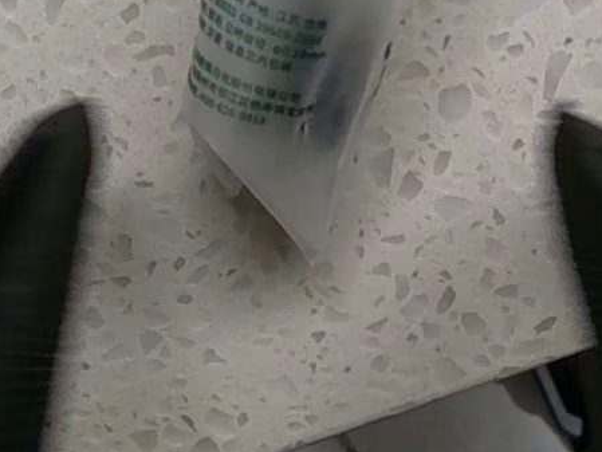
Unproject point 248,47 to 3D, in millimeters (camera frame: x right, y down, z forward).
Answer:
(-7, -25, 120)

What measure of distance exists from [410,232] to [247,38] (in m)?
0.05

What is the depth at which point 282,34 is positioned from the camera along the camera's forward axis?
117 millimetres

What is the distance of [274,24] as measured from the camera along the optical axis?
0.12 meters

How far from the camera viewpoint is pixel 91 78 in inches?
5.48

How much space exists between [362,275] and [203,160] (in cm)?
3.4

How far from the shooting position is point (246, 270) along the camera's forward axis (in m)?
0.15

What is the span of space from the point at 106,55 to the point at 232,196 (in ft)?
0.10

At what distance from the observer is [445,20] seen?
0.450 feet

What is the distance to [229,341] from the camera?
6.08 inches

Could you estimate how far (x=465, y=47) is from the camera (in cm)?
13.9

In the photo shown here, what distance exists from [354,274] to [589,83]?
49 mm

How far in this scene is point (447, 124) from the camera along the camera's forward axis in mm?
142

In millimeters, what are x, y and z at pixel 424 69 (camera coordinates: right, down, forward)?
(19, -25, 140)

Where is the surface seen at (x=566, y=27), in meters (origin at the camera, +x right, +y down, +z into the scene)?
(0.041, -0.031, 0.138)

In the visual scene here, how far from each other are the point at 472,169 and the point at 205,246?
46mm

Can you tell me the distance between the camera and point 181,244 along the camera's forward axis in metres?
0.15
